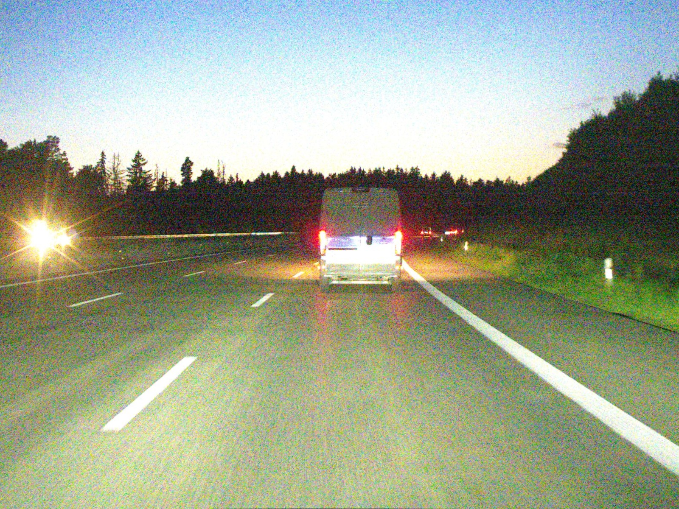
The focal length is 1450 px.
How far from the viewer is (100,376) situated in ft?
49.1

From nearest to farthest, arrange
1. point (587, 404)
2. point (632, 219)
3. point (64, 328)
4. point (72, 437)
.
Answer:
1. point (72, 437)
2. point (587, 404)
3. point (64, 328)
4. point (632, 219)

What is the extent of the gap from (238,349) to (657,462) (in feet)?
30.0

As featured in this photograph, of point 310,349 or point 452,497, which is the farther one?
point 310,349

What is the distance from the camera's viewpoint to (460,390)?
1376 centimetres

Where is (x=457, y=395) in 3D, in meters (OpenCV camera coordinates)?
(1.09, 1.31, 13.52)

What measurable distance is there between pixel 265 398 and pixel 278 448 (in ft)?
9.66

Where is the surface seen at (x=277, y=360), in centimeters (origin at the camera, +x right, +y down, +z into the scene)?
(-72, 122, 1688)

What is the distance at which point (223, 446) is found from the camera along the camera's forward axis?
33.3ft

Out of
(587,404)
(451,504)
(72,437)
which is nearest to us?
(451,504)

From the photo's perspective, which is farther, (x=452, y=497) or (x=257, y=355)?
(x=257, y=355)

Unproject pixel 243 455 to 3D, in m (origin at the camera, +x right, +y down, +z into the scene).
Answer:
(-0.65, 1.35, 9.85)

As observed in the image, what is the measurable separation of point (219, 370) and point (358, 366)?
1.57 meters

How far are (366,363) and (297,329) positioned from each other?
221 inches

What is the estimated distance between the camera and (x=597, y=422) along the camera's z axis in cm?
1175

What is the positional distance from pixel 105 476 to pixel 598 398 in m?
5.85

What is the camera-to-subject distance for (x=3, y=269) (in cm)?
4132

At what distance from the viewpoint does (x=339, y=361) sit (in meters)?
16.8

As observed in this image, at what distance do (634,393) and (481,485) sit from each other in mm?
5285

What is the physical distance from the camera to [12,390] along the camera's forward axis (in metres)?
13.6

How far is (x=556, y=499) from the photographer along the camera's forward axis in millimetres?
8315

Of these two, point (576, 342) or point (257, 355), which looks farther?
point (576, 342)

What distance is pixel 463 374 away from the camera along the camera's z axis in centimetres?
1537
